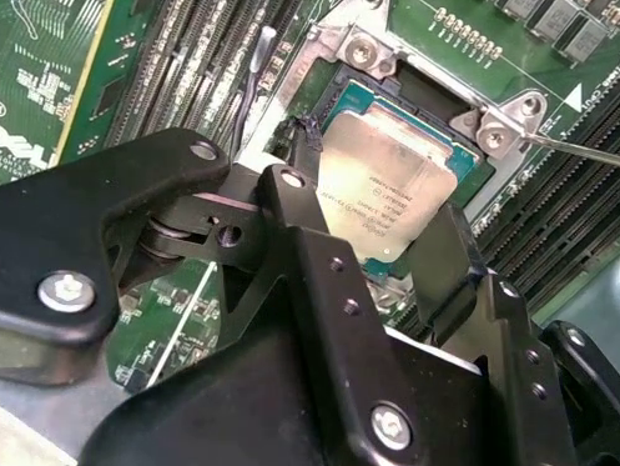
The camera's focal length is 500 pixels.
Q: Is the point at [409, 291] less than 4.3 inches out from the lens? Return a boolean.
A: False
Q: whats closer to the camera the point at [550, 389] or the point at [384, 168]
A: point at [550, 389]
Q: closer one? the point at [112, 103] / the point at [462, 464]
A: point at [462, 464]
